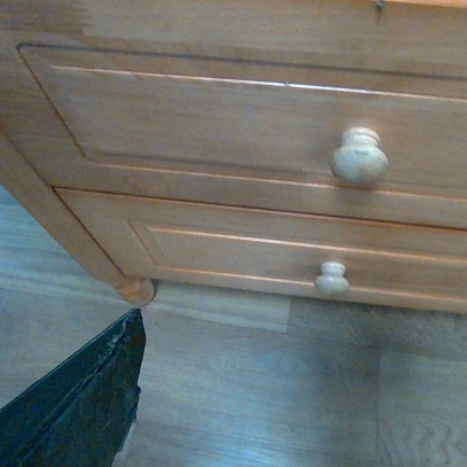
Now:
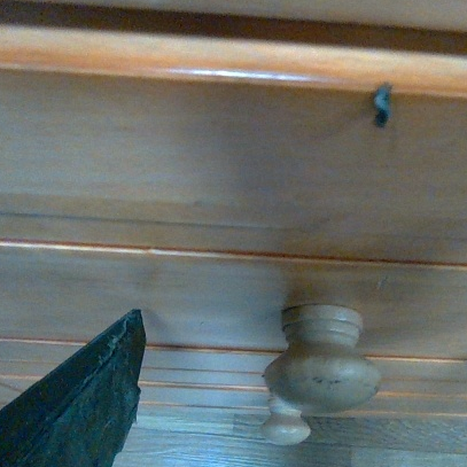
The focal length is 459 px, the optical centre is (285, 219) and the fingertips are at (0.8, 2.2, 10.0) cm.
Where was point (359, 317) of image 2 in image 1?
[378, 136]
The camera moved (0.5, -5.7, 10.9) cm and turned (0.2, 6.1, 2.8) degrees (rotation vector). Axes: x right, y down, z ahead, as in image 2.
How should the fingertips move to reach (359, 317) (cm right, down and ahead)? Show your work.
Match in image 1: (378, 136)
Lens distortion: small
Without the rotation = (378, 136) rotated by (-0.2, -6.1, -2.8) degrees = (324, 136)
Disparity in y = 136 - 317 = -181 px
Pixels from centre = 136 - 219 = -83 px
Depth = (focal length * move down - pixels from centre * move ahead) / disparity = (459 * (-5.7) - (-83) * 10.9) / (-181) = (-2616.3 - (-904.7)) / (-181) = -1711.6 / (-181) = 9.5 cm
Right of the camera = (x - centre x) * depth / focal length = (359 - 285) * 9.5 / 459 = 1.5 cm
Down from the camera = (y - centre y) * depth / focal length = (317 - 219) * 9.5 / 459 = 2.0 cm
From the fingertips = (right, down, depth) - fingertips = (1.5, 2.0, 9.5) - (0.8, 2.2, 10.0) = (0.7, -0.2, -0.5) cm
Between the fingers? yes
